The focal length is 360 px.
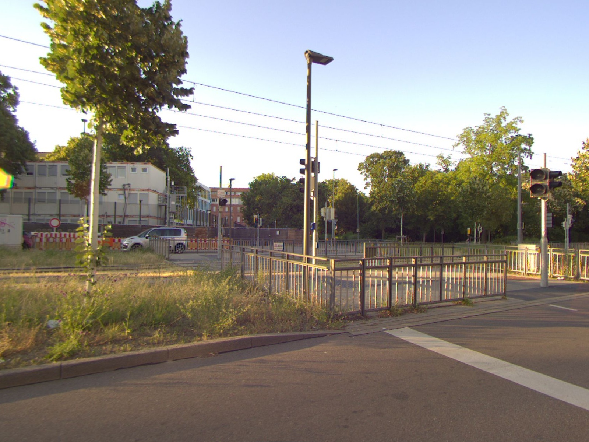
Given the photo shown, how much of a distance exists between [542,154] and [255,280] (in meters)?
8.44

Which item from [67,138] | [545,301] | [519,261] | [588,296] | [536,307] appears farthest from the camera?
[67,138]

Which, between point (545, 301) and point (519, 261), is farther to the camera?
point (519, 261)

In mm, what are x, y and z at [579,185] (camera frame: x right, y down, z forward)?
(13443, -1589, 17627)

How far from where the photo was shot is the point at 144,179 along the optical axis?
128 feet

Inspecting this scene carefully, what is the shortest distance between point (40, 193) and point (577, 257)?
45.3 meters

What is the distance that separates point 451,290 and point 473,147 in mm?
57578

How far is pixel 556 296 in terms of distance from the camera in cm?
814

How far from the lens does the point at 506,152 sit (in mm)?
61811

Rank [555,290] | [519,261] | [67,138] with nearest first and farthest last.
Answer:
[555,290], [519,261], [67,138]

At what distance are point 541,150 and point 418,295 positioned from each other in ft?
18.9

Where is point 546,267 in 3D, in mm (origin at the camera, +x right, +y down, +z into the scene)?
(8177, 1448, 12067)

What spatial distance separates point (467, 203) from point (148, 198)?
3196cm

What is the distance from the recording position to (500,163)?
58.7 metres

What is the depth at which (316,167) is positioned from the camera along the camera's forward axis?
11.0m

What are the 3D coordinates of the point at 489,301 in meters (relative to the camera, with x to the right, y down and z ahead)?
(3.90, 1.55, 7.39)

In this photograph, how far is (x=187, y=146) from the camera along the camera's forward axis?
65.1m

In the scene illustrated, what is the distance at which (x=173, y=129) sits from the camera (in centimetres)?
625

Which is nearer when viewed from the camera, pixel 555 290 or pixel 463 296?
pixel 463 296

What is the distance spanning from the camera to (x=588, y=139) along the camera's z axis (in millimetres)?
16779

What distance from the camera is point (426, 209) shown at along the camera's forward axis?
2311 inches

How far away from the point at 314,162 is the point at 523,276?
758 centimetres

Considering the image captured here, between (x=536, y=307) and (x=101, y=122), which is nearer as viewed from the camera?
(x=101, y=122)
